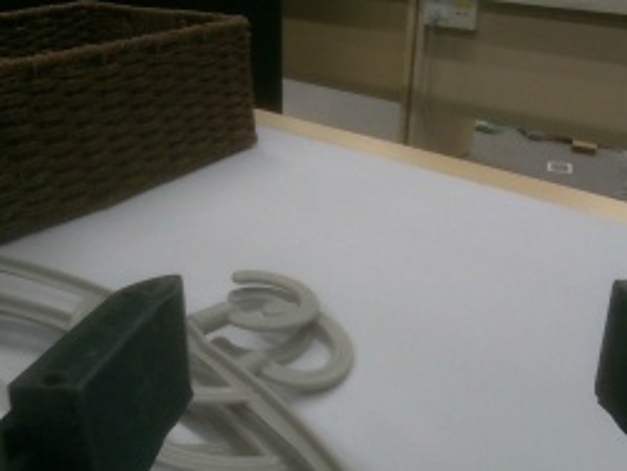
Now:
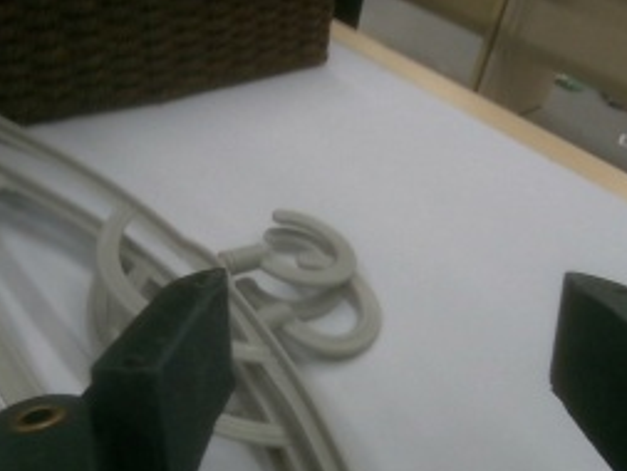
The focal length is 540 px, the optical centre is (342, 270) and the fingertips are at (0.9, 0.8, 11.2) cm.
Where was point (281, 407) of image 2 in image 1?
[272, 439]
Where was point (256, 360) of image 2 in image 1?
[238, 400]
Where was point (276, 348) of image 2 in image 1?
[257, 385]
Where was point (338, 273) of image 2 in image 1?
[302, 314]
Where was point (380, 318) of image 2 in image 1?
[353, 348]
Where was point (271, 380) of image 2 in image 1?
[257, 416]
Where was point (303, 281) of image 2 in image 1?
[270, 326]
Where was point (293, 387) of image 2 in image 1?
[282, 418]
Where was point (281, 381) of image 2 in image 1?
[268, 414]
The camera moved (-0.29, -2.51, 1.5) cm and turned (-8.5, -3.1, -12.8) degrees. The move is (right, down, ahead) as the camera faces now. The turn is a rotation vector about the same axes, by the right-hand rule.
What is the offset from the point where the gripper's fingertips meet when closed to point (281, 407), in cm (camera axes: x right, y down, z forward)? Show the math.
In image 1: (272, 439)
Lens distortion: small
With the camera's turn undone = (272, 439) rotated by (8.5, 3.1, 12.8) degrees = (278, 339)
Shift in y = 339 - 407 = -68 px
Pixels from centre = 339 - 270 = 69 px
Depth = (focal length × move down - pixels from centre × move ahead) / shift = (540 × (-2.51) - 69 × 1.5) / (-68) = (-1355.4 - 103.5) / (-68) = -1458.9 / (-68) = 21.5 cm
Right of the camera = (x - centre x) × depth / focal length = (281 - 342) × 21.5 / 540 = -2.4 cm
Down from the camera = (y - centre y) × depth / focal length = (407 - 270) × 21.5 / 540 = 5.5 cm
Offset = (right, down, depth) - fingertips = (-2.4, 5.5, 21.5) - (0.9, 0.8, 11.2) = (-3.3, 4.7, 10.3) cm
If I closed now, would that point be between the fingertips? no
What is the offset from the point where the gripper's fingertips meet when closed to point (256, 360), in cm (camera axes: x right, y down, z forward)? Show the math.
In image 1: (238, 400)
Lens distortion: small
With the camera's turn undone = (238, 400) rotated by (8.5, 3.1, 12.8) degrees = (253, 295)
Shift in y = 295 - 360 = -65 px
Pixels from centre = 295 - 270 = 25 px
Depth = (focal length × move down - pixels from centre × move ahead) / shift = (540 × (-2.51) - 25 × 1.5) / (-65) = (-1355.4 - 37.5) / (-65) = -1392.9 / (-65) = 21.4 cm
Right of the camera = (x - centre x) × depth / focal length = (256 - 342) × 21.4 / 540 = -3.4 cm
Down from the camera = (y - centre y) × depth / focal length = (360 - 270) × 21.4 / 540 = 3.6 cm
Offset = (right, down, depth) - fingertips = (-3.4, 3.6, 21.4) - (0.9, 0.8, 11.2) = (-4.3, 2.8, 10.2) cm
If I closed now, would that point be between the fingertips? no
